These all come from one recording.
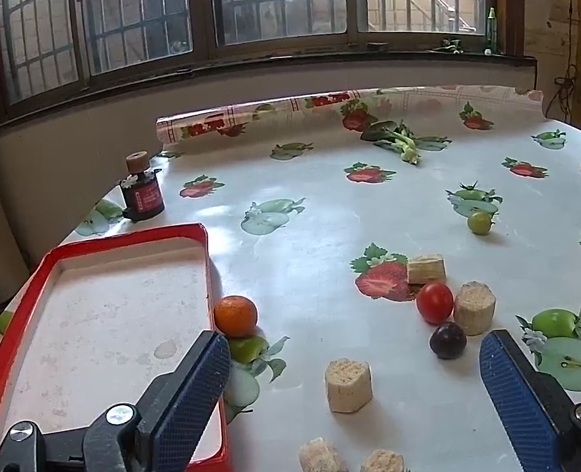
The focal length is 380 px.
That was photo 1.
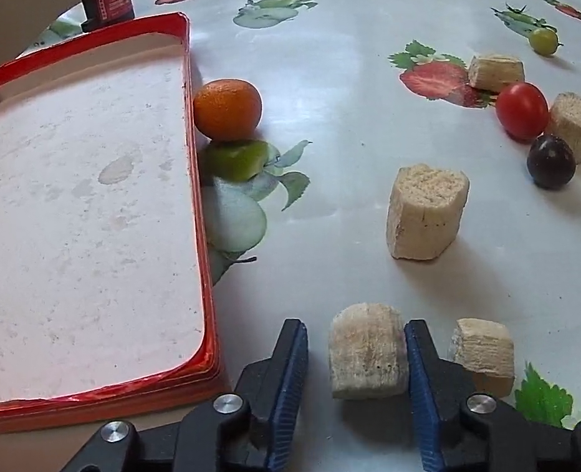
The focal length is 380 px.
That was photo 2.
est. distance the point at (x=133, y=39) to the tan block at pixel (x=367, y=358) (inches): 12.6
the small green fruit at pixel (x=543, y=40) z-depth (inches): 9.8
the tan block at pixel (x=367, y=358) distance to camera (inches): 4.1
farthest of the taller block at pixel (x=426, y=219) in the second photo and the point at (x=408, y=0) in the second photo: point at (x=408, y=0) in the second photo
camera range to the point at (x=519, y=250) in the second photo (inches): 5.6
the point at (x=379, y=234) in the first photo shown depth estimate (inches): 16.7
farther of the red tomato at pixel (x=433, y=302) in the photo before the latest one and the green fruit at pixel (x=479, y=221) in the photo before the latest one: green fruit
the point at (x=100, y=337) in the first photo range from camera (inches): 12.6
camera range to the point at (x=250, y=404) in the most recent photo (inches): 3.3
